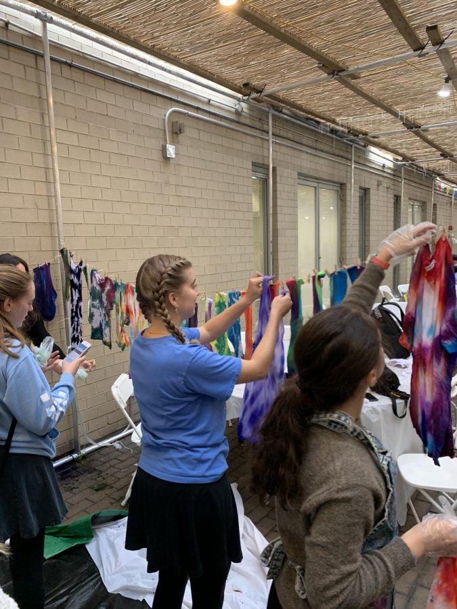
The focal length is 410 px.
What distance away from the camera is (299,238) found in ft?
23.8

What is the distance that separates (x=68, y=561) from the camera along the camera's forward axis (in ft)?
8.41

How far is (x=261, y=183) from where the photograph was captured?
6273mm

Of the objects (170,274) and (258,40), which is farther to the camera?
(258,40)

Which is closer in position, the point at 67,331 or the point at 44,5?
the point at 44,5

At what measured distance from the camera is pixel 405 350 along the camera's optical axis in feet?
11.5

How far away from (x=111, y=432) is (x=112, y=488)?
101 cm

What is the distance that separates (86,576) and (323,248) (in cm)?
683

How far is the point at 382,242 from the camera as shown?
1.48 metres

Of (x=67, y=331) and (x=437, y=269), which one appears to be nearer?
(x=437, y=269)

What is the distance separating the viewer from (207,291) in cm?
527

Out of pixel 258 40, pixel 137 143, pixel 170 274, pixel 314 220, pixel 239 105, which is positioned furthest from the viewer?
pixel 314 220

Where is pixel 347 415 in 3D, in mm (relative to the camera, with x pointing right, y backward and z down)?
(287, -986, 268)

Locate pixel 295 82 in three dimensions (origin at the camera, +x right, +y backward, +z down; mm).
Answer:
(762, -4652, -2520)

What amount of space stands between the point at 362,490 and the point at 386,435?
2.00 m

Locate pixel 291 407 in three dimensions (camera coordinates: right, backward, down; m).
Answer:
(0.16, -1.04, 0.26)

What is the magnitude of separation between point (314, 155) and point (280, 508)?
6.89 m

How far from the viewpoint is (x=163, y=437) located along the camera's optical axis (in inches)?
59.3

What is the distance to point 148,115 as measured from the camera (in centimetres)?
437

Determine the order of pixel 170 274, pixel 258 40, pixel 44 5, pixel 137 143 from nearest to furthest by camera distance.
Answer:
1. pixel 170 274
2. pixel 44 5
3. pixel 258 40
4. pixel 137 143

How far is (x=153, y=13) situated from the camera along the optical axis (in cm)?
313

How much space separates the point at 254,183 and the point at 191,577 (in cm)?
546

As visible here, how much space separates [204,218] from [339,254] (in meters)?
4.24
